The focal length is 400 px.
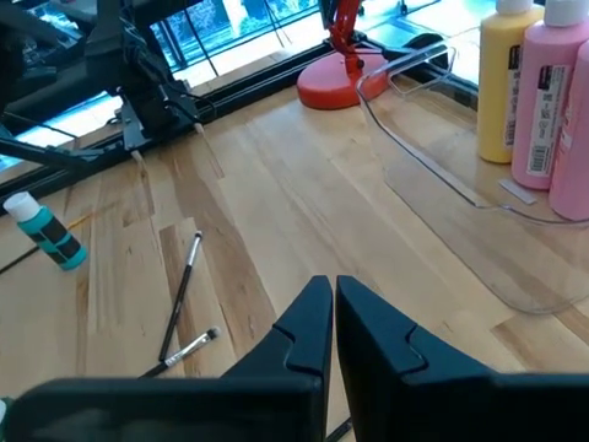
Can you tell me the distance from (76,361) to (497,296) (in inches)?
14.53

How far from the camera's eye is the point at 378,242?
0.372 meters

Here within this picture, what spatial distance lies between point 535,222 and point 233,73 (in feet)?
1.950

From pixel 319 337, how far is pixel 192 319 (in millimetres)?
321

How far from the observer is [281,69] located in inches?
27.67

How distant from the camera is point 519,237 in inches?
13.07

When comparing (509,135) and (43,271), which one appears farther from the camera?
(43,271)

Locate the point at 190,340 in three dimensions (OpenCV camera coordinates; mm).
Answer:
(-91, 105, 349)

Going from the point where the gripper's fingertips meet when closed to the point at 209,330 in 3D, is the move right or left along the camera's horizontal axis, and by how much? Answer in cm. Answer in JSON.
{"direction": "left", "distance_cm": 8.6}

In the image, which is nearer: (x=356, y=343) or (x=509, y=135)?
(x=356, y=343)

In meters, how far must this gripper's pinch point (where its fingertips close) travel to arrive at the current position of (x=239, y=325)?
0.255

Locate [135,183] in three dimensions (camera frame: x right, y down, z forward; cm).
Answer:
(-23.1, -5.4, 57.9)

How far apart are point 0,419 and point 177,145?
455mm

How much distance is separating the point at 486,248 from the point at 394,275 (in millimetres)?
80

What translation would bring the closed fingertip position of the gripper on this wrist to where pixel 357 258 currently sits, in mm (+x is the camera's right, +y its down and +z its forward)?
(46, 16, 255)

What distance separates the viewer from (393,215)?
0.392 m

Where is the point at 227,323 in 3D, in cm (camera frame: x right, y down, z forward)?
(-5.9, 9.0, 35.1)

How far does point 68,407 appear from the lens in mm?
34

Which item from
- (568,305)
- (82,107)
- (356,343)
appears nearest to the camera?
(356,343)

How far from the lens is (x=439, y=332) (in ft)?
0.959

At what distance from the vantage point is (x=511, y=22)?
310 mm

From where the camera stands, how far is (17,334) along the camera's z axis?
41.6cm

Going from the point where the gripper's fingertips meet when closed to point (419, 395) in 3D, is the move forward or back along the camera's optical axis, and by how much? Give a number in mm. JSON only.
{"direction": "back", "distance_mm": 58}

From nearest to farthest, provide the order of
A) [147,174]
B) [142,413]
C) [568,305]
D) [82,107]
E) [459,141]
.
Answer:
[142,413], [568,305], [459,141], [147,174], [82,107]

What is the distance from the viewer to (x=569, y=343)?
0.261 metres

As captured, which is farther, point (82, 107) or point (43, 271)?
point (82, 107)
